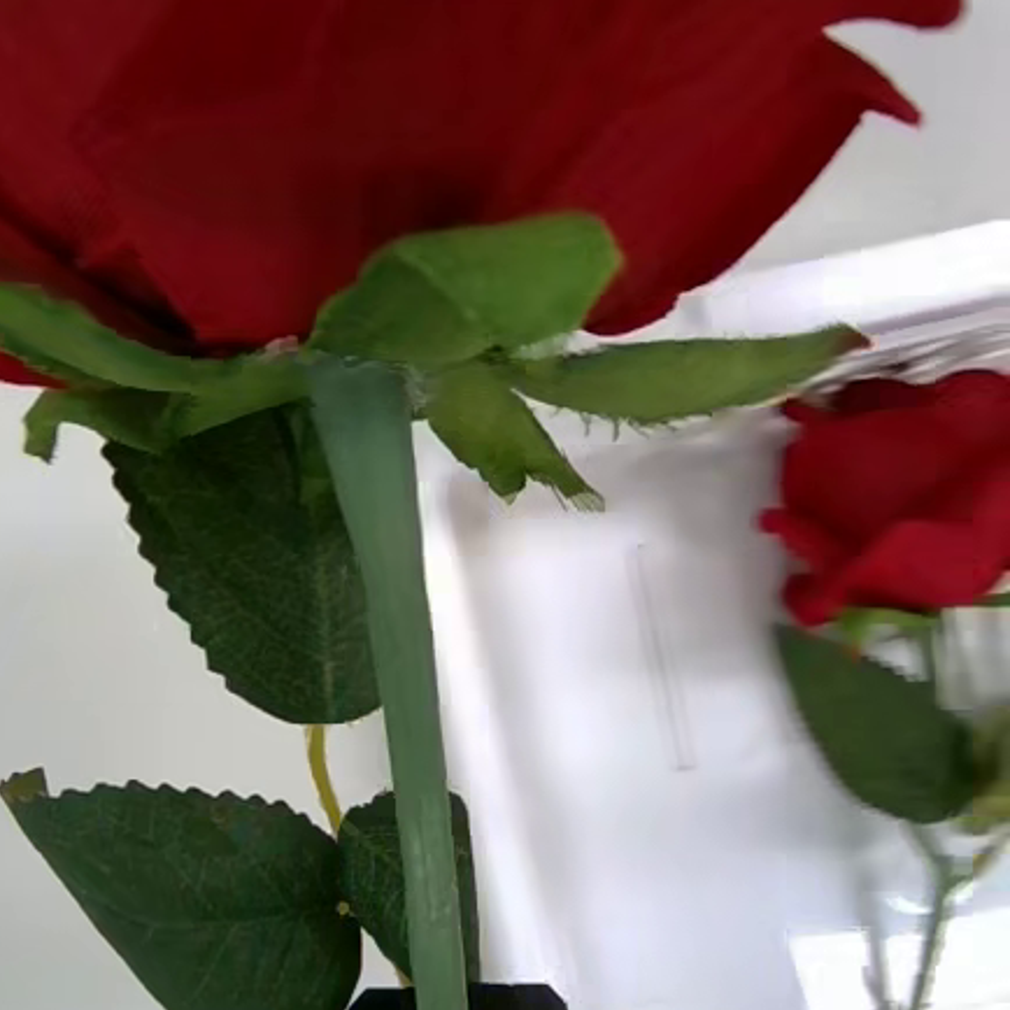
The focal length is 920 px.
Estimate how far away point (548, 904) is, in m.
0.295
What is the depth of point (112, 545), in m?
0.292
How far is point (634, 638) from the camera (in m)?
0.289
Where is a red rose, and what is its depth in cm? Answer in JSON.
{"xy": [869, 492], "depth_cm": 25.1}
